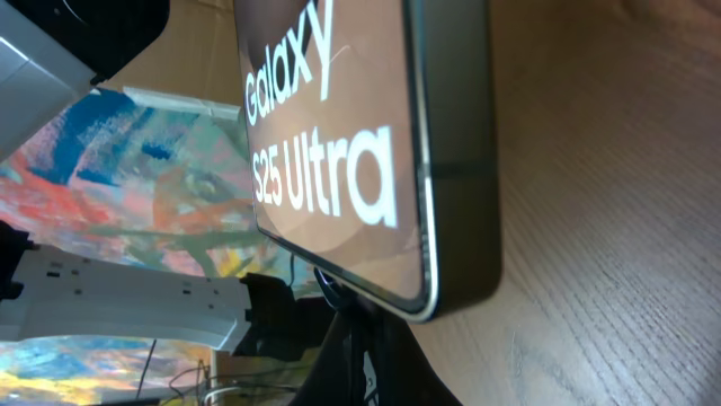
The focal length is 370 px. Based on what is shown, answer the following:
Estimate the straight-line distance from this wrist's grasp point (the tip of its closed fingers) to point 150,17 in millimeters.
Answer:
197

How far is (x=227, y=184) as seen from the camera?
99.9 centimetres

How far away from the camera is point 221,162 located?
94.2 centimetres

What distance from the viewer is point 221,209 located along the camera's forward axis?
1.05 m

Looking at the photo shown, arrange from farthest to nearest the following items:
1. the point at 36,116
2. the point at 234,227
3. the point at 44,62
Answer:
the point at 234,227 → the point at 36,116 → the point at 44,62

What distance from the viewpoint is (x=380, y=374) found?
0.06m

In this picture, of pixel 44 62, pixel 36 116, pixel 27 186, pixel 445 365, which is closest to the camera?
pixel 44 62

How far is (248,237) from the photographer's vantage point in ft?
3.85

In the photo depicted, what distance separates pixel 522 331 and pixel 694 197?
14.4 cm

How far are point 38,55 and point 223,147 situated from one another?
756mm

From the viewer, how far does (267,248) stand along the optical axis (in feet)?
4.07

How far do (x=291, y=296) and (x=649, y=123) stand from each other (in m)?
0.36

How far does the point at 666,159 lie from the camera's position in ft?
0.68

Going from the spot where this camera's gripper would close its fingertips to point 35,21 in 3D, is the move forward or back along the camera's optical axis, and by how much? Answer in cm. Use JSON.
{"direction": "forward", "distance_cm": 7.5}

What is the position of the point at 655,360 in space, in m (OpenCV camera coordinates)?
(0.168, 0.090, 0.204)

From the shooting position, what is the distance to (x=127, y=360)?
4.889ft

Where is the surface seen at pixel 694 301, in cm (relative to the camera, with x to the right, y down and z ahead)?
(17.8, 5.3, 19.2)

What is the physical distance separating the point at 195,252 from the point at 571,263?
111.6cm

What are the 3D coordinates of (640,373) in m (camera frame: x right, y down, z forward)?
(0.165, 0.100, 0.211)

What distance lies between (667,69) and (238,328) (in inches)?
15.76

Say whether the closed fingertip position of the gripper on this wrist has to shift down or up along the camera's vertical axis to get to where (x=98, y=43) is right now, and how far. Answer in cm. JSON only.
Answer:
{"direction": "up", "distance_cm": 11.5}

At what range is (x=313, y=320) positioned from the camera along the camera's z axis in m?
0.43

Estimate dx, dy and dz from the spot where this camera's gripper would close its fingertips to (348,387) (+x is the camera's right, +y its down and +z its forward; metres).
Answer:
(-0.001, -0.004, -0.034)

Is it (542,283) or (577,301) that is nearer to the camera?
(577,301)

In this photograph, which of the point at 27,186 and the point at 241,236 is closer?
the point at 27,186

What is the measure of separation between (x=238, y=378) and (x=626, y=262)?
1537 millimetres

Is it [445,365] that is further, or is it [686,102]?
[445,365]
